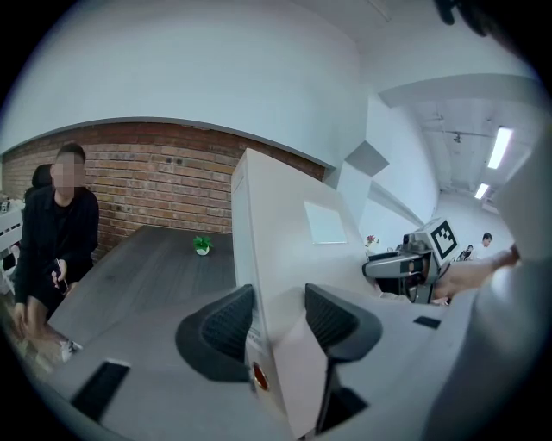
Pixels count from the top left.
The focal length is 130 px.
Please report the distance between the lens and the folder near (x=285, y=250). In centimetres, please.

11.0 centimetres

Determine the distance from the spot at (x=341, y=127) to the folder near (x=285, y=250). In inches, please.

46.4 inches

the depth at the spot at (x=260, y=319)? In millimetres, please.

81 millimetres

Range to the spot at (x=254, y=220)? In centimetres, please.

10.7 centimetres

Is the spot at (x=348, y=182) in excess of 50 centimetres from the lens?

yes

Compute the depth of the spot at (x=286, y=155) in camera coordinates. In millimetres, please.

907 millimetres

